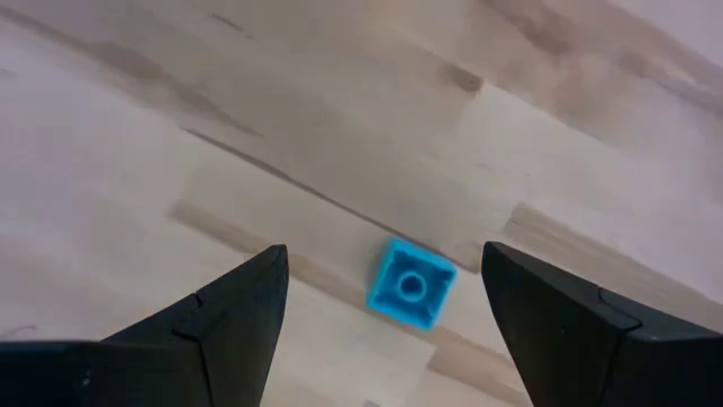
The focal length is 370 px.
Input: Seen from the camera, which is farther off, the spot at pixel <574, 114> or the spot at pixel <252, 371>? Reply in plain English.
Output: For the spot at pixel <574, 114> versus the spot at pixel <252, 371>, the deeper object is the spot at pixel <574, 114>.
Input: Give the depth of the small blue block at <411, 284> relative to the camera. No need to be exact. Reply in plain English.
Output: The distance between the lens and the small blue block at <411, 284> is 17 centimeters.
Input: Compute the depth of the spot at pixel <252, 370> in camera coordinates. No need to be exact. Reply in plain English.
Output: The spot at pixel <252, 370> appears at a camera distance of 8 centimeters.
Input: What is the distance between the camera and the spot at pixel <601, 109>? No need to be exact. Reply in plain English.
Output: The spot at pixel <601, 109> sits 18 centimeters from the camera.
